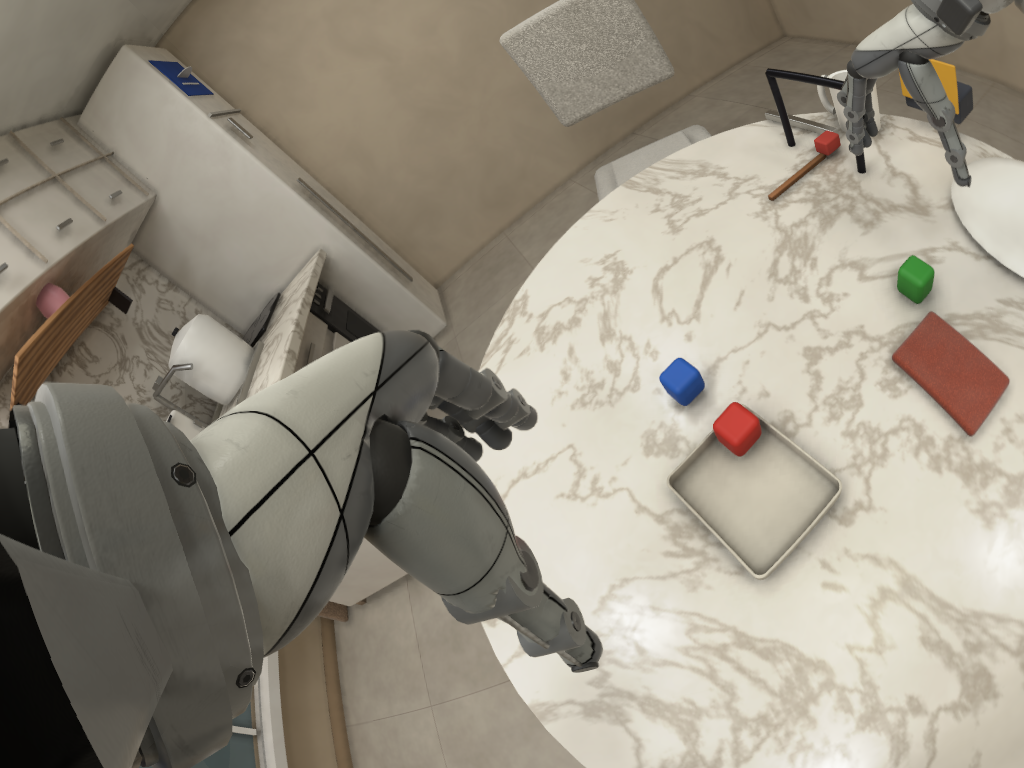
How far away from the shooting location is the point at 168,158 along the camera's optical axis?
1.372 meters

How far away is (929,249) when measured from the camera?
319 millimetres

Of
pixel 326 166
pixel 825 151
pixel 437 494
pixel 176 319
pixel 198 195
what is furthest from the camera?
pixel 326 166

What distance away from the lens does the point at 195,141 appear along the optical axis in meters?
1.386

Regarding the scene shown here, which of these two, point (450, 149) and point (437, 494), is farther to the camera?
point (450, 149)

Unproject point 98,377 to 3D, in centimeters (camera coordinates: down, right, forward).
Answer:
(-2.7, -168.8, 110.3)

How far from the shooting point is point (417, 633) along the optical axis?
56.52 inches

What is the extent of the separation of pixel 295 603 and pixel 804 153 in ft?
2.760

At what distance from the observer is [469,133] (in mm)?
2289

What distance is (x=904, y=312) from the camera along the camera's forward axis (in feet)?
1.059

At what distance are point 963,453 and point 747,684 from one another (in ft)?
0.988

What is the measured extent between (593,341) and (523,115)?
2363 millimetres

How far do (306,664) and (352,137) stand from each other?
2.858m

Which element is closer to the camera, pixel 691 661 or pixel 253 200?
pixel 691 661

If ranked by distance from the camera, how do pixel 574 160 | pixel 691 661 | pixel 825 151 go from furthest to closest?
pixel 574 160, pixel 825 151, pixel 691 661

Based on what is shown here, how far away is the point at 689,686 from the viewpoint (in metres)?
0.293

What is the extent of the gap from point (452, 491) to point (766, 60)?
3.720 metres

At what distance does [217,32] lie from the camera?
1361 mm

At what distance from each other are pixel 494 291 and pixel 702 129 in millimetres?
1504

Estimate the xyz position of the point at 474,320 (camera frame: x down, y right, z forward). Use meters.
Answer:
(-0.365, -0.216, 2.372)

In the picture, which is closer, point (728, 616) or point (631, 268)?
point (728, 616)

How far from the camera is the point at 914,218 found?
346 millimetres

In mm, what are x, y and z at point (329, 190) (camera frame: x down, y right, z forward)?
(-1219, -1150, 2261)
